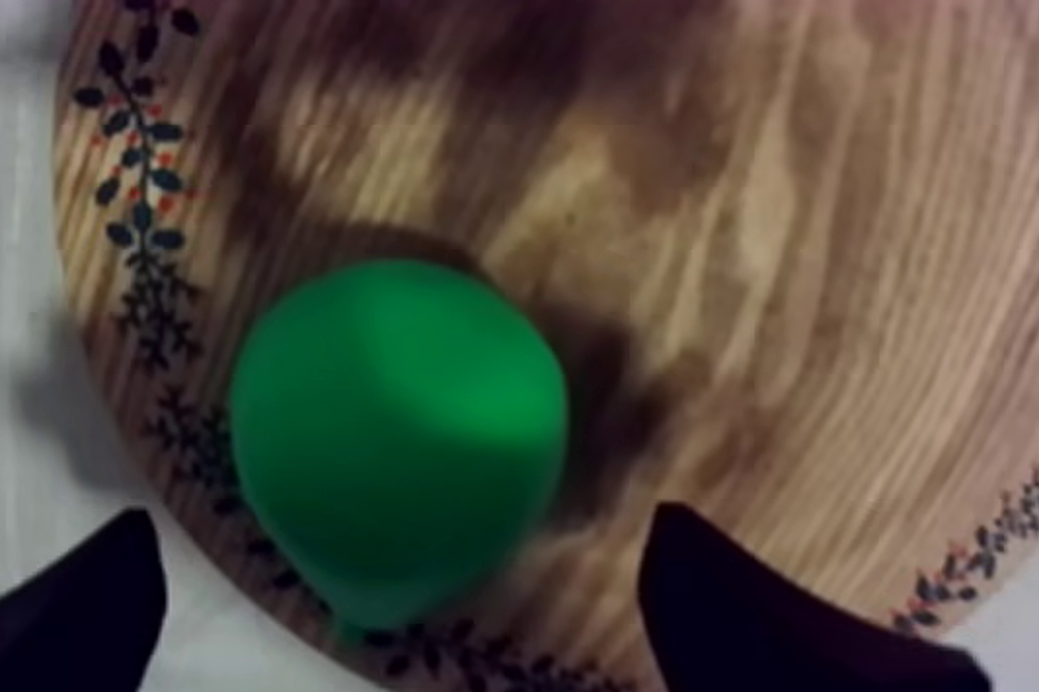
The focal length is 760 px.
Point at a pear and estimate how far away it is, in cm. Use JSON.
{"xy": [400, 439], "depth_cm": 12.8}
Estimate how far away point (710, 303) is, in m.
0.17
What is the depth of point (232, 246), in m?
0.17
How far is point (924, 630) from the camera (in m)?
0.18
